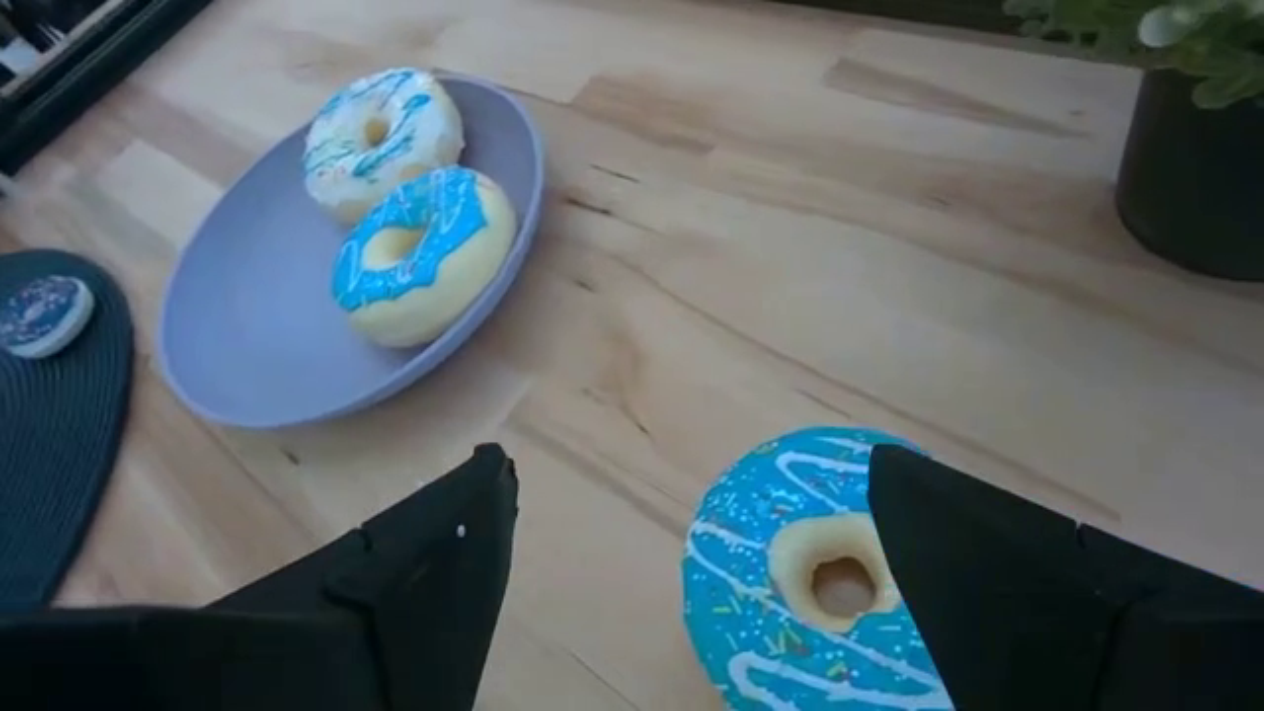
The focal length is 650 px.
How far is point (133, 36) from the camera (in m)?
0.528
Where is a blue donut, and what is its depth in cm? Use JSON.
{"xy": [783, 668], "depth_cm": 14.9}
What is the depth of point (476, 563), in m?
0.086
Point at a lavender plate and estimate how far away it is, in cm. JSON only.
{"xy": [269, 364], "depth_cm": 28.5}
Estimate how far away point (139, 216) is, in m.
0.402
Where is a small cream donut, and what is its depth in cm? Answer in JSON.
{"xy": [384, 135], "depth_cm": 30.2}
